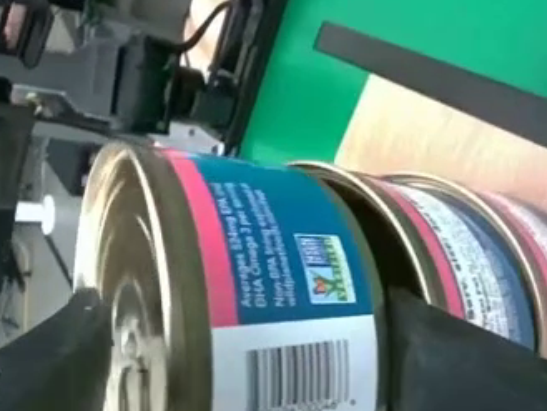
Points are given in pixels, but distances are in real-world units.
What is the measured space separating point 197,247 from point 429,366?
0.136ft

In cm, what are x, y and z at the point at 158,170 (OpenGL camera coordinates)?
(-2.1, 0.6, -9.6)

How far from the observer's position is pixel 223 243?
0.299 feet

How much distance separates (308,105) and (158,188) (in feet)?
1.328

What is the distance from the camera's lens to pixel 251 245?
94 mm

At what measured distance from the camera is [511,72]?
0.351m

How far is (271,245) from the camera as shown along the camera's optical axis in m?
0.096

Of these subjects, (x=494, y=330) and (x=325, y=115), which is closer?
(x=494, y=330)

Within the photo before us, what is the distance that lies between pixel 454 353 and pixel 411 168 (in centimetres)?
14.2

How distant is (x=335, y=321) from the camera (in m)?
0.098

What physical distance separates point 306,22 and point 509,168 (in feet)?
1.119

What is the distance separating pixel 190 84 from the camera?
50.8 centimetres

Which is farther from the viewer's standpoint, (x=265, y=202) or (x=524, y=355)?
(x=265, y=202)

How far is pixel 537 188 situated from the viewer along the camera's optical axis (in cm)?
18.1

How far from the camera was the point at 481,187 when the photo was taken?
19.4cm

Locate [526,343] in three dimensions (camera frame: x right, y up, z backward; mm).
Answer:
(55, -31, -126)

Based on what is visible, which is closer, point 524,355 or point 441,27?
point 524,355

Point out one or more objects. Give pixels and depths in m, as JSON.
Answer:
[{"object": "gold-topped pink-label can", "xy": [238, 320], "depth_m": 0.089}, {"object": "blue-label can", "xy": [504, 277], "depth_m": 0.129}]
